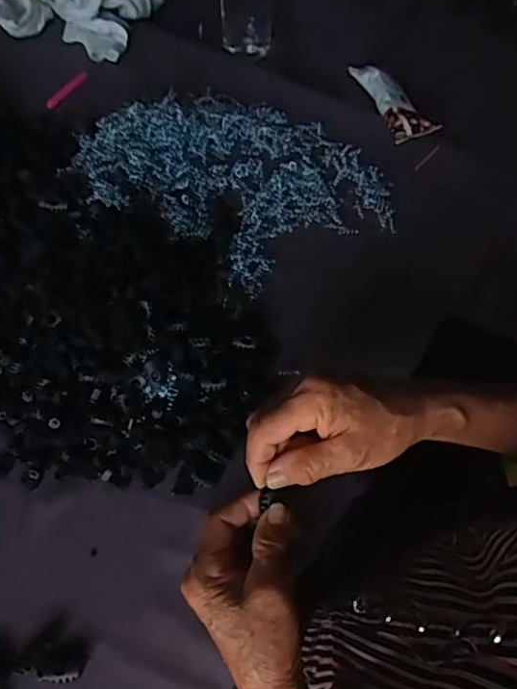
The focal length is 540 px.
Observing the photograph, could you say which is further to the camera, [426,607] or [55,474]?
[55,474]

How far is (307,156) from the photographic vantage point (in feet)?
1.911

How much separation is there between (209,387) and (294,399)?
12.5cm

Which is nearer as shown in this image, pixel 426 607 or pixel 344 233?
pixel 426 607

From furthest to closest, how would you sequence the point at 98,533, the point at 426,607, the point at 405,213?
the point at 405,213
the point at 98,533
the point at 426,607

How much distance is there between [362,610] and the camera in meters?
0.340

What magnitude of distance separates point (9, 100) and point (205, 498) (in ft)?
1.572

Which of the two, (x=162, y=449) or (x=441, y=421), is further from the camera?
(x=162, y=449)

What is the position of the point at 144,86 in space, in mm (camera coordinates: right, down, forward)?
(-129, -286, 646)

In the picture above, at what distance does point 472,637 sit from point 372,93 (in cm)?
58.9

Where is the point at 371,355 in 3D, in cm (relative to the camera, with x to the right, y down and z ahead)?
(9.4, 1.2, 45.6)

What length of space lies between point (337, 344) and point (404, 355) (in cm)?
5.6

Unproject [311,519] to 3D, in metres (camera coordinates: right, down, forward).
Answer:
(0.041, 0.136, 0.401)

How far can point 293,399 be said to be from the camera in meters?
0.311

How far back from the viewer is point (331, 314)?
1.585ft

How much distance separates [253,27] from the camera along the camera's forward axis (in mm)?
712

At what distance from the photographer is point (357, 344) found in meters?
0.465

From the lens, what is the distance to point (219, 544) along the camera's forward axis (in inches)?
12.28

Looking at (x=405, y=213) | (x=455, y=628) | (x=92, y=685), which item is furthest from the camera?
(x=405, y=213)

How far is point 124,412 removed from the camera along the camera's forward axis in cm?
40.9

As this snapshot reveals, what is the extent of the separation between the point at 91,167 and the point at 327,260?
24.6 centimetres

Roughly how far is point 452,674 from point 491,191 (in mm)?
505

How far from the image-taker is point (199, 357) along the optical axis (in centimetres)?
42.6
